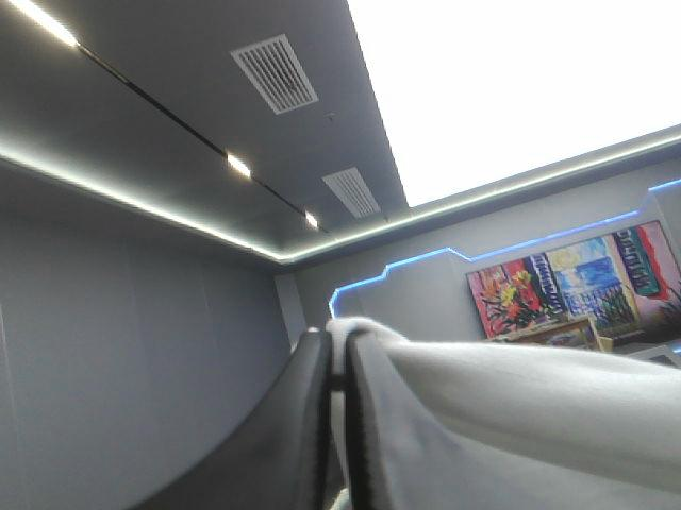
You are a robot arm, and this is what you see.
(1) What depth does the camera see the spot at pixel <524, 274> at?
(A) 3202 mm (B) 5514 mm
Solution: B
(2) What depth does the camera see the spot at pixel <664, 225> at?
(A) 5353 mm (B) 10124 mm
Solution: A
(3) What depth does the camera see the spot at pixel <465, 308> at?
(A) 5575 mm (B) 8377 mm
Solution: A
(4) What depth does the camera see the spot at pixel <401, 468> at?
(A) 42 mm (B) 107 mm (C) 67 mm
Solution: C
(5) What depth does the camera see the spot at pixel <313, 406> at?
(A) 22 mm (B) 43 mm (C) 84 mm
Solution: C
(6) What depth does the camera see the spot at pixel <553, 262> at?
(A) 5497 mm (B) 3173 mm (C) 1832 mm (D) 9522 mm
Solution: A
